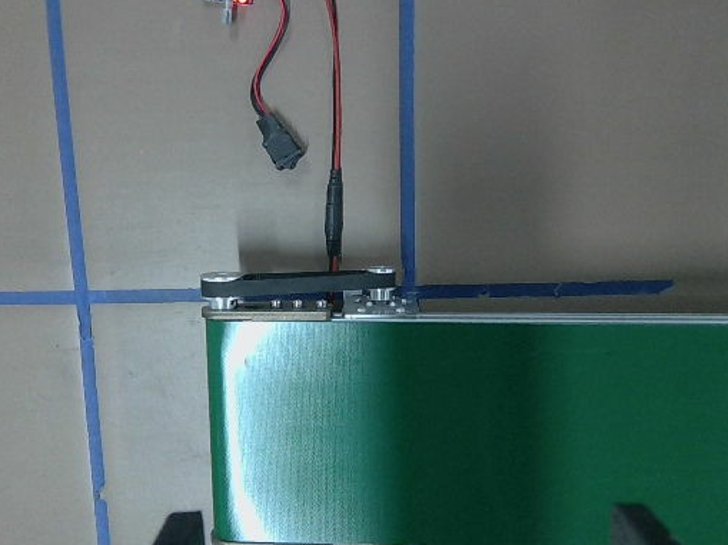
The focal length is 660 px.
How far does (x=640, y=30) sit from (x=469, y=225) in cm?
16.9

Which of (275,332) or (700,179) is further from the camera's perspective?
(700,179)

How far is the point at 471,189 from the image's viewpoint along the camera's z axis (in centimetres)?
46.3

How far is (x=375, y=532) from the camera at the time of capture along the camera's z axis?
0.423 meters

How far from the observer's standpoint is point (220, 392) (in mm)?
413

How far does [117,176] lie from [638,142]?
1.185 ft

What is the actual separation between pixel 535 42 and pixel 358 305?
213 millimetres

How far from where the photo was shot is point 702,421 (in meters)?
0.412

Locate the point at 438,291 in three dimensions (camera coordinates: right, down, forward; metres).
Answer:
(0.053, 0.013, 0.473)

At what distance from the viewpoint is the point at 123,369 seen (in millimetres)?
487

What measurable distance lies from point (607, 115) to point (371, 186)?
0.547 feet

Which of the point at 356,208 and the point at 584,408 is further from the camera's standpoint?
the point at 356,208

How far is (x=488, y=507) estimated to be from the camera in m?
0.420

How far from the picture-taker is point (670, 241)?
46.8 cm

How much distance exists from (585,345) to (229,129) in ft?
0.901

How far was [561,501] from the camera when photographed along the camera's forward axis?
0.419m

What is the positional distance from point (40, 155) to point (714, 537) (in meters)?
0.517

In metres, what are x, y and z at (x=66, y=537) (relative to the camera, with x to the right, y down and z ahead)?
(-0.232, 0.207, 0.508)

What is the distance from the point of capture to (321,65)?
0.452 meters

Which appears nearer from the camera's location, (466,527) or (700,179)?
(466,527)

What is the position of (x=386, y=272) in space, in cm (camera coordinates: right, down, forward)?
(1.5, 0.0, 43.2)
